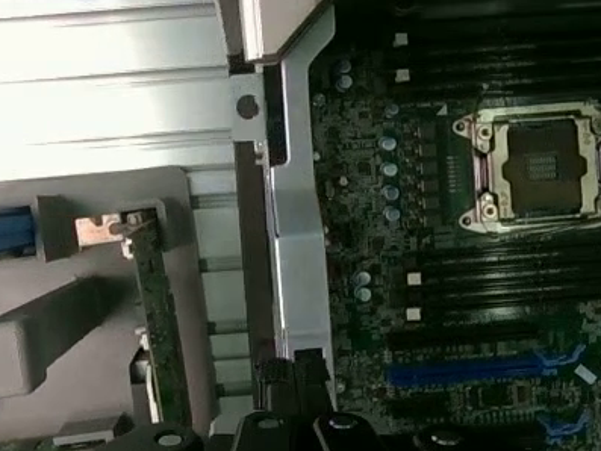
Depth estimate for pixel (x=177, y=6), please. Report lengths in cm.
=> 36.0cm
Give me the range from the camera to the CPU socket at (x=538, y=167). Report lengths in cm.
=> 36.0cm
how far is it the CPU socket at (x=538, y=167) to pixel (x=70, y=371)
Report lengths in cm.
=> 30.8cm
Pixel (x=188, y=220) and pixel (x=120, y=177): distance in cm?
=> 4.9cm
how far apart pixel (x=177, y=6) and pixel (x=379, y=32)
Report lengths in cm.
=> 12.5cm
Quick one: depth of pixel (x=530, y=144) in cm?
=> 35.9cm
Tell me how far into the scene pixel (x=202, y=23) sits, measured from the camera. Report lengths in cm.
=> 36.2cm
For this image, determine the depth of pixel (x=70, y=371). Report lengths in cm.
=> 35.9cm
